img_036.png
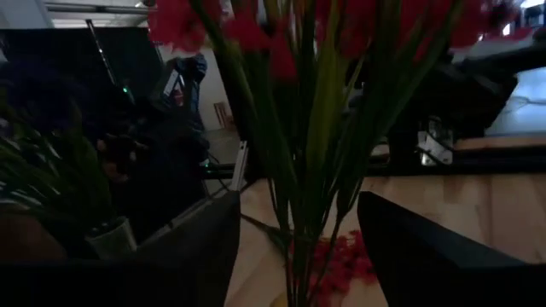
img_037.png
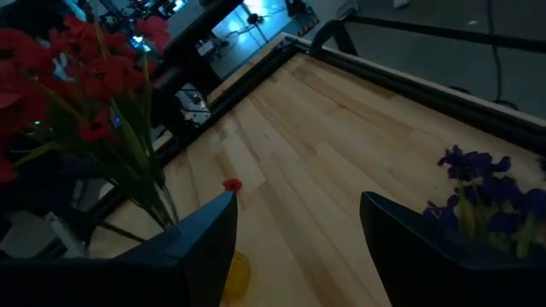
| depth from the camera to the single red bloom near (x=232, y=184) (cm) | 51.8 |
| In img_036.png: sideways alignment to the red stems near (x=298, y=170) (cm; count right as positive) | -0.1 |
